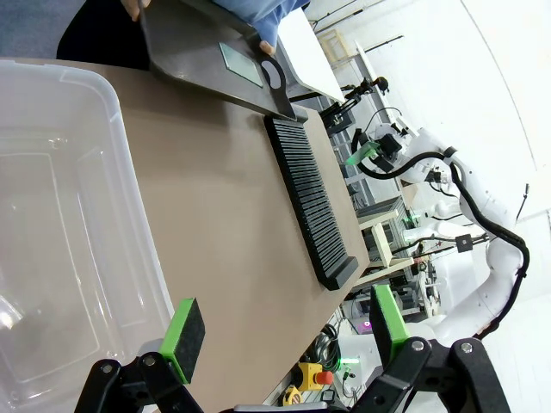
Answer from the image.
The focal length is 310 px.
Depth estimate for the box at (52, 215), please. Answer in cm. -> about 28.2 cm
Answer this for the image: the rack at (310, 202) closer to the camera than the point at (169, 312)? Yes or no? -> no
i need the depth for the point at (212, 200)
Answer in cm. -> about 51.5 cm
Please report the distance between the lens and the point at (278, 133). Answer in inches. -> about 29.5 in
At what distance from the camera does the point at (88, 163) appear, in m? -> about 0.318 m
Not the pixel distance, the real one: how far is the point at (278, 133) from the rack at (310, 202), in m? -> about 0.189 m
